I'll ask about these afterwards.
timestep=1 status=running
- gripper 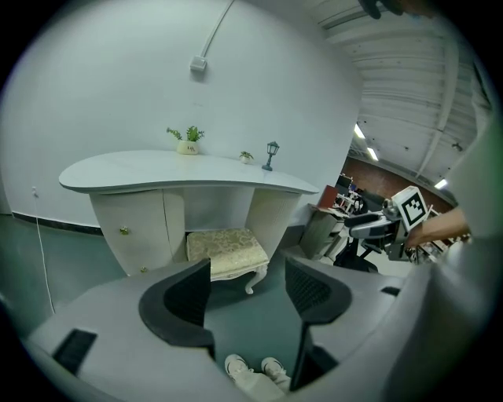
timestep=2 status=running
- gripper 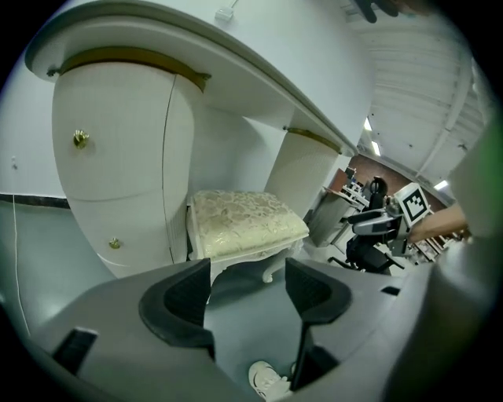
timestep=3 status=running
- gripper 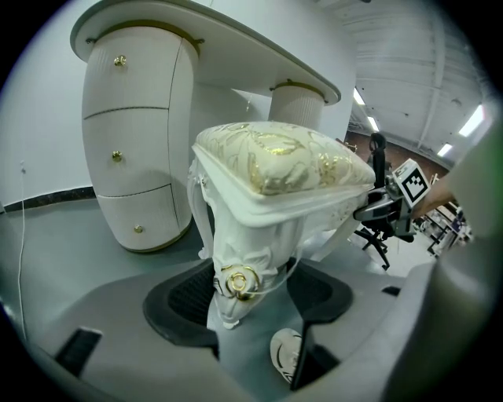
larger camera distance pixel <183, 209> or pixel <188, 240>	pixel <183, 209>
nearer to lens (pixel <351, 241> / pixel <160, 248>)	pixel <160, 248>
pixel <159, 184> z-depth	0.390 m
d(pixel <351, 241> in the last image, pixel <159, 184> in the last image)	1.105 m
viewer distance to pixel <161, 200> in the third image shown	0.418 m
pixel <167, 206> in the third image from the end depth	0.377 m
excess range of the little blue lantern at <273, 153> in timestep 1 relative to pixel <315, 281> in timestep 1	0.696 m
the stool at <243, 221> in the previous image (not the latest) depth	0.305 m
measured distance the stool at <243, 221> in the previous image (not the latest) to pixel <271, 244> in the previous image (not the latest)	0.094 m
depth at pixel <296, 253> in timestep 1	1.675 m
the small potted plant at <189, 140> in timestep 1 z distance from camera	0.649 m
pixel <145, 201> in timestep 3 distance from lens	0.367 m
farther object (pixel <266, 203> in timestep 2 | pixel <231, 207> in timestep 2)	pixel <266, 203> in timestep 2
